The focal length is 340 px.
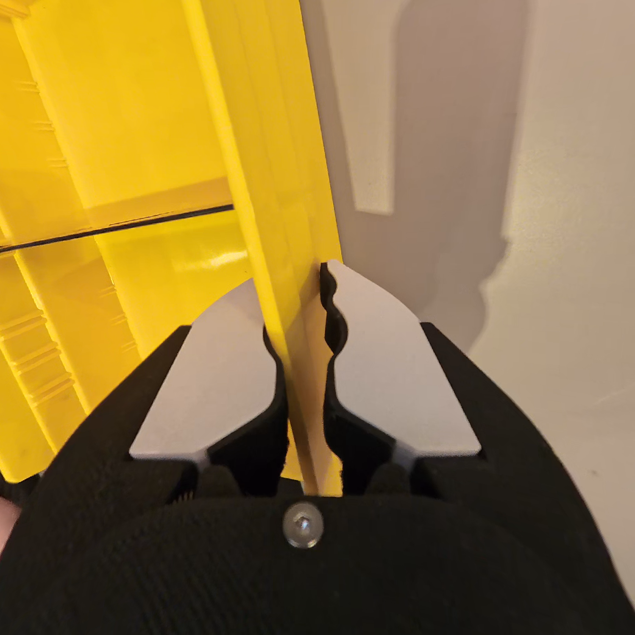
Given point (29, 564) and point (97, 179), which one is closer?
point (29, 564)

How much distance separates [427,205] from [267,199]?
0.10 metres

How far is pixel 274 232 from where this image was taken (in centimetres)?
9.5

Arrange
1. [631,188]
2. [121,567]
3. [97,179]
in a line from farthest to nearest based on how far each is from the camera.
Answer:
[97,179], [631,188], [121,567]

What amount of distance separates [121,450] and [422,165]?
0.505 feet

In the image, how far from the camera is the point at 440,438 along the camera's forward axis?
6.9cm

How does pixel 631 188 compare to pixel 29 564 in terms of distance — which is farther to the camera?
pixel 631 188

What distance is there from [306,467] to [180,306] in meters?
0.15

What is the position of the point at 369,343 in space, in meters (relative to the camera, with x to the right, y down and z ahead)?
(0.014, 0.006, 0.091)

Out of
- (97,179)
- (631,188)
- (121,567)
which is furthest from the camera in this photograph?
(97,179)

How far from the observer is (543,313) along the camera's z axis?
0.16 metres

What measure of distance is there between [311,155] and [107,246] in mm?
177

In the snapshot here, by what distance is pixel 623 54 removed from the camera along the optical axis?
11.5cm

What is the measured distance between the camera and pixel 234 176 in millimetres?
81

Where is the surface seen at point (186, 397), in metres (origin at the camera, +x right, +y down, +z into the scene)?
(-0.029, 0.017, 0.076)

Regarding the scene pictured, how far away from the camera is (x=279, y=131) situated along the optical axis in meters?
0.10

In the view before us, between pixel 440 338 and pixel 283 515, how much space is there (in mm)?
59

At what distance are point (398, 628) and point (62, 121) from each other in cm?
27.9

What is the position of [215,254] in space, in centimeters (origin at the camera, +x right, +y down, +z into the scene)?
(-6.2, -3.9, 20.3)

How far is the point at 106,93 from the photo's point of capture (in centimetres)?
18.0

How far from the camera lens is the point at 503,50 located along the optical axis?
0.12 meters

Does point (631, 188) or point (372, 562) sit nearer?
point (372, 562)

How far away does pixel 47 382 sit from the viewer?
0.21m
